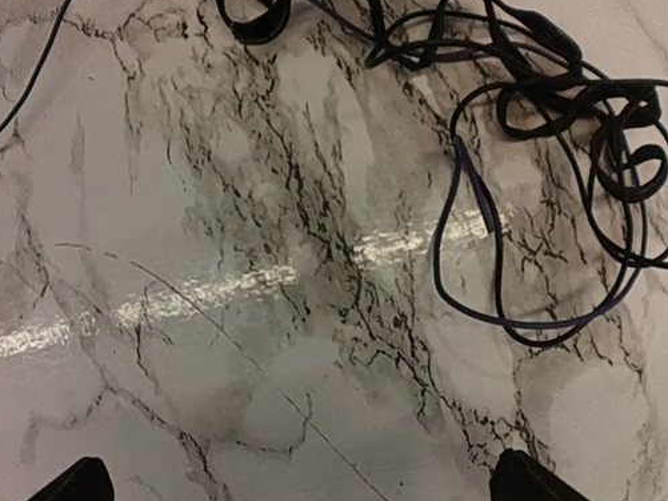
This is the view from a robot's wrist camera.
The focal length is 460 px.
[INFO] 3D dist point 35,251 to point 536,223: 0.168 m
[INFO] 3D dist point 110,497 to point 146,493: 0.052 m
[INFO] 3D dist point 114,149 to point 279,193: 0.058 m
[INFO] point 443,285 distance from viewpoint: 0.137 m
